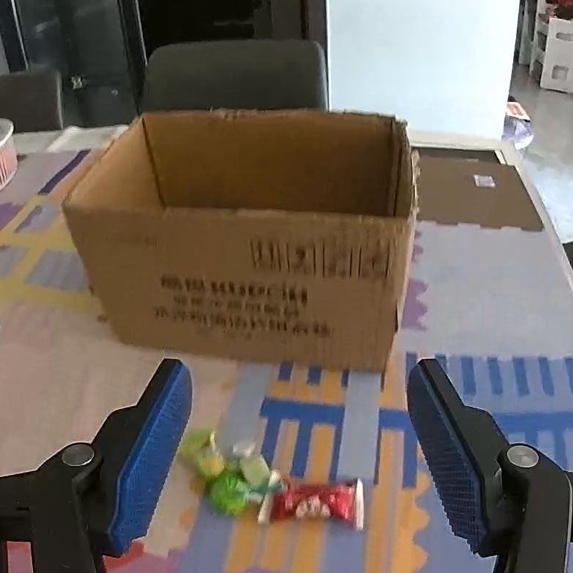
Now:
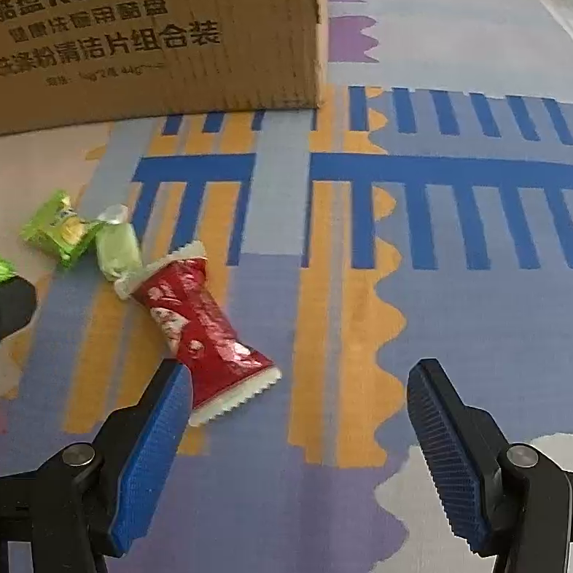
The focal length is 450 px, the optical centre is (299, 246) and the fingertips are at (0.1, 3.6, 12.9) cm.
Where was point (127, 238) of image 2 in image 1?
[260, 467]
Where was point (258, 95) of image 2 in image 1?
[348, 364]
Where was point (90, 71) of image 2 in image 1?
[232, 332]
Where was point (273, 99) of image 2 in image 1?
[357, 366]
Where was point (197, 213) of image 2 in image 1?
[307, 449]
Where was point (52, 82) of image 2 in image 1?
[200, 331]
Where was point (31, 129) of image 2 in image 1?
[170, 348]
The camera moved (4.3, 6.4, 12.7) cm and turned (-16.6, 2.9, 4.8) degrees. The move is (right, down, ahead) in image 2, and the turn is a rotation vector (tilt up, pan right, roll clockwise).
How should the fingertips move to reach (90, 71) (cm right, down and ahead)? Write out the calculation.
Match in image 1: (232, 332)
Lens distortion: too large to triangulate
Depth ~ 20.3 cm
Right of the camera ~ -10.9 cm
Down from the camera ~ -9.1 cm
Offset = (right, down, depth) - fingertips = (-10.9, -9.1, 20.3) - (0.1, 3.6, 12.9) = (-11.0, -12.7, 7.4) cm
Between the fingers? no
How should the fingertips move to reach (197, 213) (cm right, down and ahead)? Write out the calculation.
Match in image 1: (307, 449)
Lens distortion: large, but it mostly cancels out here
Corrected for the turn = (307, 449) rotated by (16.6, -2.9, -4.8) degrees = (295, 306)
Disparity in x = 295 - 197 = 98 px
Pixels from centre = 295 - 299 = -4 px
Depth = (focal length * move right - pixels from centre * move ahead) / disparity = (450 * 4.3 - (-4) * 12.7) / 98 = (1935 - (-50.8)) / 98 = 1985.8 / 98 = 20.3 cm
Right of the camera = (x - centre x) * depth / focal length = (197 - 299) * 20.3 / 450 = -4.6 cm
Down from the camera = (y - centre y) * depth / focal length = (213 - 246) * 20.3 / 450 = -1.5 cm
Offset = (right, down, depth) - fingertips = (-4.6, -1.5, 20.3) - (0.1, 3.6, 12.9) = (-4.7, -5.1, 7.4) cm
Between the fingers? no
